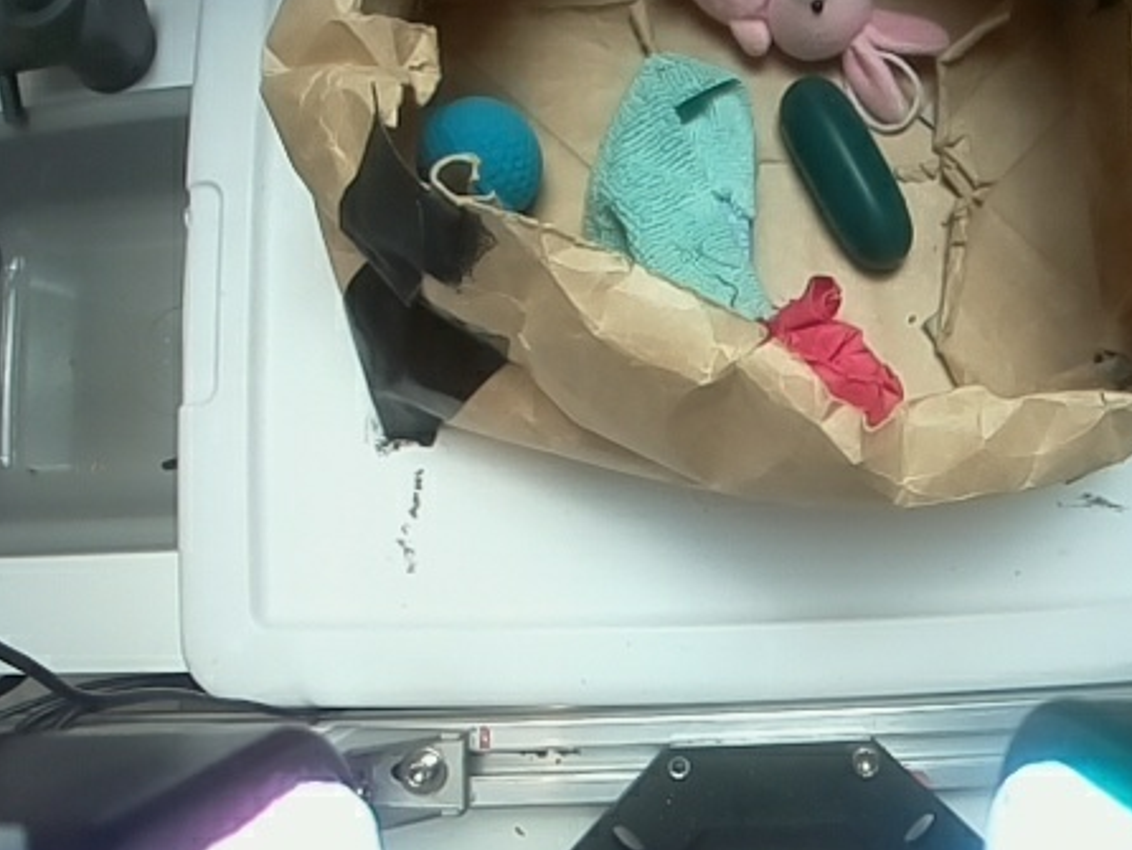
Does the pickle measure less than 1.7 in in width?
[A] Yes [B] No
Answer: A
What 3D move in camera directions (left/right, up/down, forward/back) takes the pickle near [843, 168] to the position of the white lid near [752, 572]?
[A] left: 1.2 in, up: 5.4 in, forward: 0.2 in [B] right: 1.2 in, down: 5.4 in, forward: 0.2 in [C] right: 1.2 in, up: 5.4 in, forward: 0.2 in [D] left: 1.2 in, down: 5.4 in, forward: 0.2 in
Answer: D
